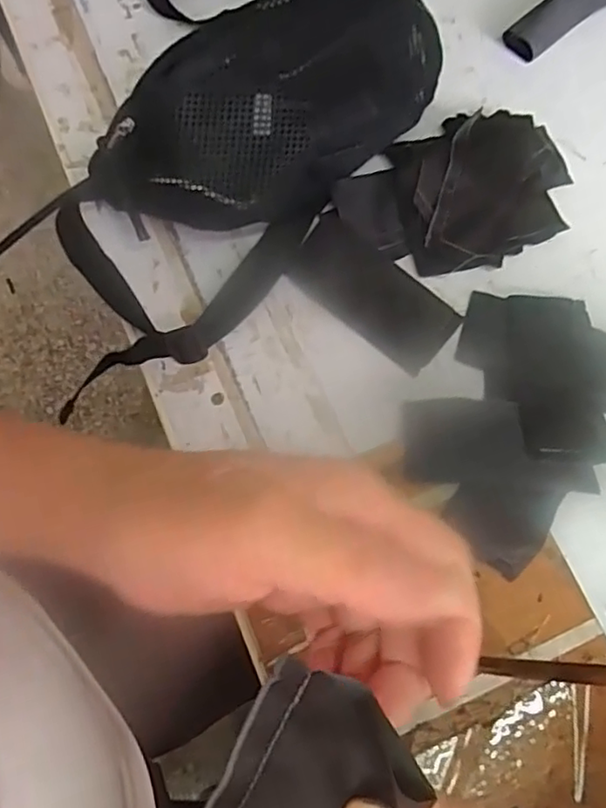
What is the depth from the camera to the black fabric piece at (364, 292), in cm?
41.0
